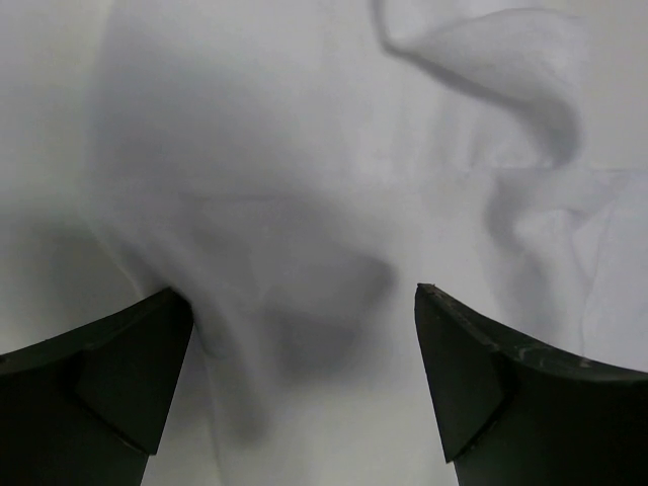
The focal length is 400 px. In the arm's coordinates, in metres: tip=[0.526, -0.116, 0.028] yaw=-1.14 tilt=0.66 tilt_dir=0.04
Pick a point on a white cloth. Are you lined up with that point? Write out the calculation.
White cloth: at (302, 161)
Spot straight below the gripper: (294, 280)
Gap right in the image ≈ 0.003 m
Gap up in the image ≈ 0.047 m
Image right, in the arm's axes = (cos(yaw), sin(yaw)) = (cos(-1.14), sin(-1.14)) = (0.418, -0.909)
Image up, in the arm's axes = (-sin(yaw), cos(yaw)) = (0.909, 0.418)
Move = gap right · image right + gap up · image up = 0.003 · (0.418, -0.909) + 0.047 · (0.909, 0.418) = (0.044, 0.017) m
New position = tip + move = (0.526, -0.116) + (0.044, 0.017) = (0.570, -0.099) m
Length of the move = √(0.044² + 0.017²) = 0.047 m
Lined up (within 0.02 m)? 0.047 ≥ 0.02, so no
